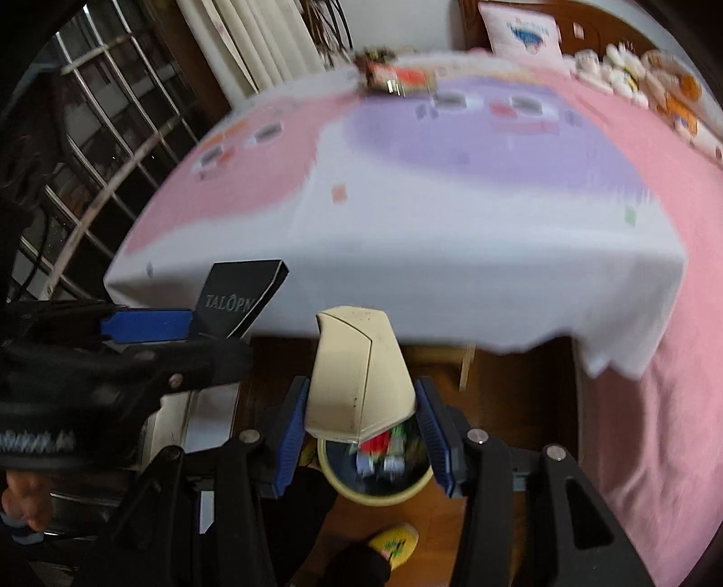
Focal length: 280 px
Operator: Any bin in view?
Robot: yes
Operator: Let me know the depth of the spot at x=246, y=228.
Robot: roughly 20.9 cm
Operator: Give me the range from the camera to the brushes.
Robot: no brushes in this image
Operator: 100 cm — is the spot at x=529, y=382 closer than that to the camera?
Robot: yes
